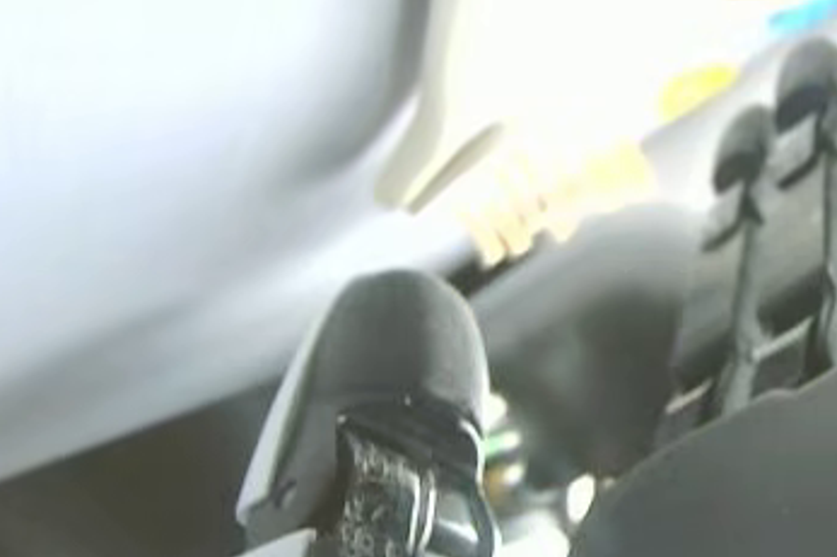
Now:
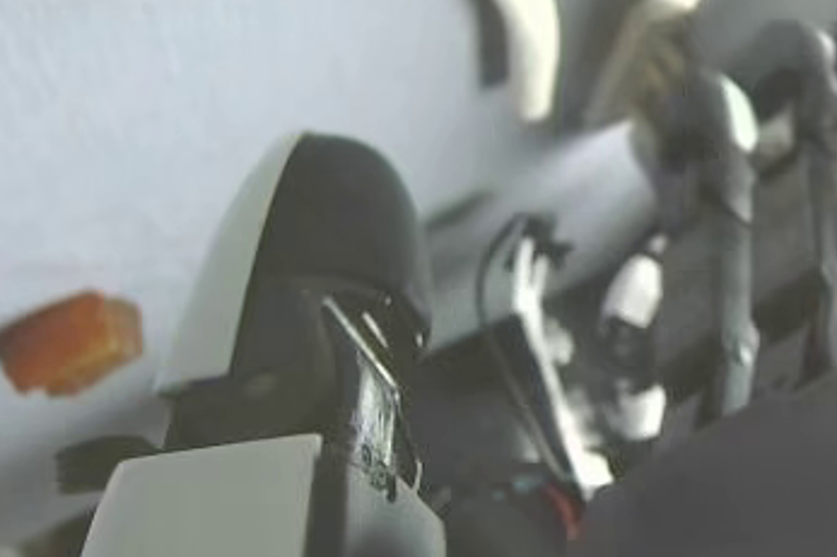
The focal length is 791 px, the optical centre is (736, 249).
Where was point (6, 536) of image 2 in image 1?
out of view
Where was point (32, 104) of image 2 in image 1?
out of view
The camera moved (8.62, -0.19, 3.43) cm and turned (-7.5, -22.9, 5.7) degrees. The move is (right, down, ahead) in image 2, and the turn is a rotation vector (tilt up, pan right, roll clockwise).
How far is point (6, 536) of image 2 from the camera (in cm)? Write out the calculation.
Match in image 1: out of view, so can't triangulate
Depth ≈ 56.6 cm
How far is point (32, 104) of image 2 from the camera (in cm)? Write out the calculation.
Match in image 1: out of view, so can't triangulate
Depth ≈ 22.4 cm
